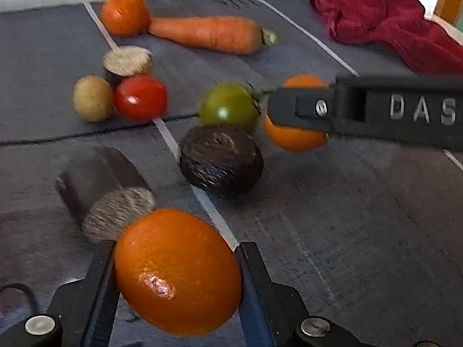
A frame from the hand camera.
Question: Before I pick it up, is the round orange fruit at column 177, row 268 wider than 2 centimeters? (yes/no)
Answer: Yes

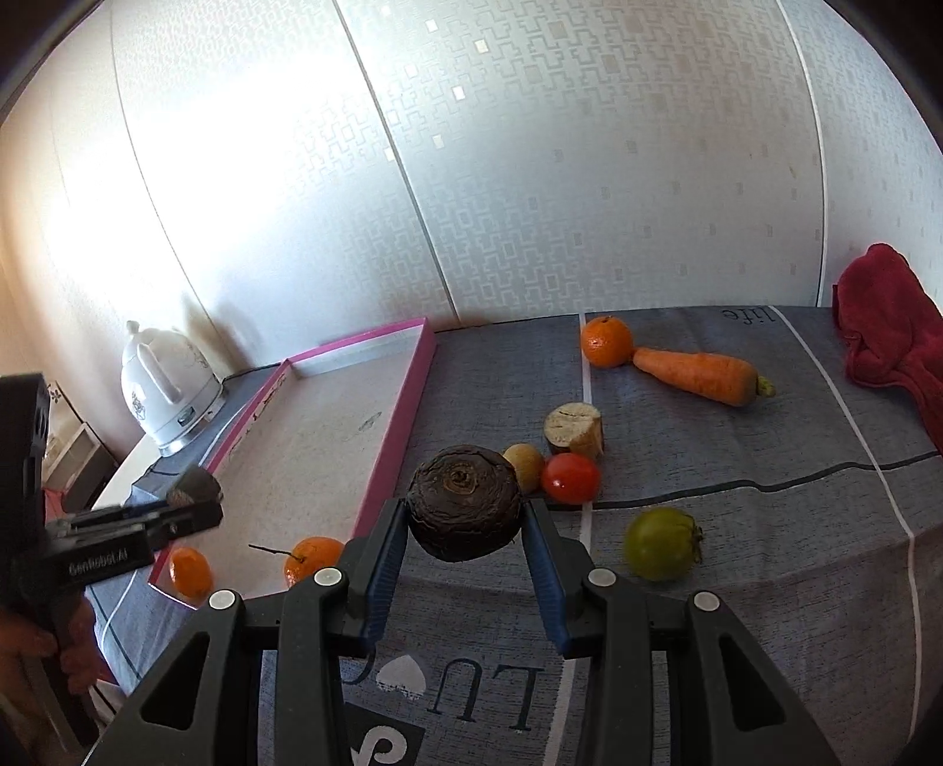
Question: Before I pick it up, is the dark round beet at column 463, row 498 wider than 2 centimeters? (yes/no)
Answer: Yes

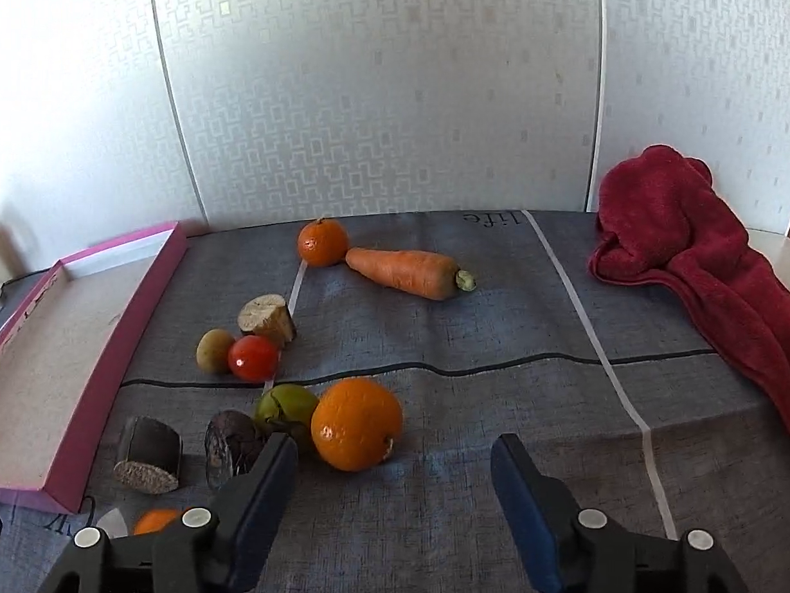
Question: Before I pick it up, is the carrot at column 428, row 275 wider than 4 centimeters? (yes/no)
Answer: No

